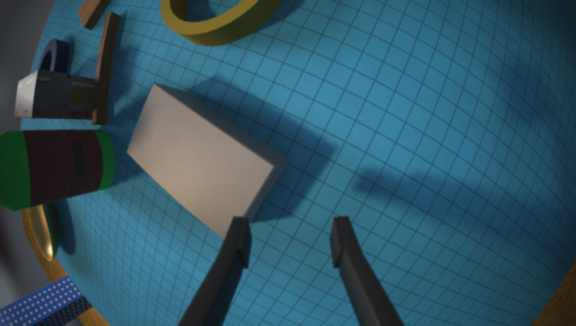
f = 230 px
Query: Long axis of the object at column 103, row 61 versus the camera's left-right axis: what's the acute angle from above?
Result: around 89°
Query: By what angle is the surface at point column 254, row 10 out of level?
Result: around 89°
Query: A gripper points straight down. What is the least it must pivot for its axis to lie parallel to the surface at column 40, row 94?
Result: around 0°
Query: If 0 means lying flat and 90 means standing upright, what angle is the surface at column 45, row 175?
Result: around 90°
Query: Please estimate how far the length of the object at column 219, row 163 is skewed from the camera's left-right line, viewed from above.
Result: around 32°
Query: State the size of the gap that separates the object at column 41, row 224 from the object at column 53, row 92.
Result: around 11cm
